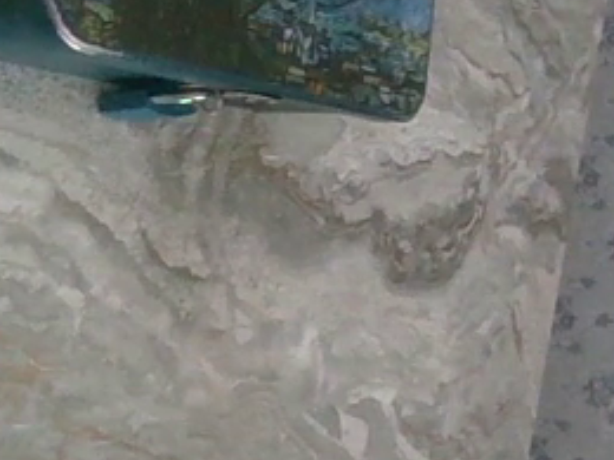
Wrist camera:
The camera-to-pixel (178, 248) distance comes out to 379 mm.
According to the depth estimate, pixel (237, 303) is 408 mm from the camera.
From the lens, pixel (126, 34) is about 258 mm away.
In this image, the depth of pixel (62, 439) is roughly 342 mm.
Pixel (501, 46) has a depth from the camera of 568 mm.
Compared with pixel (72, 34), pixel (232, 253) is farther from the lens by 158 mm.
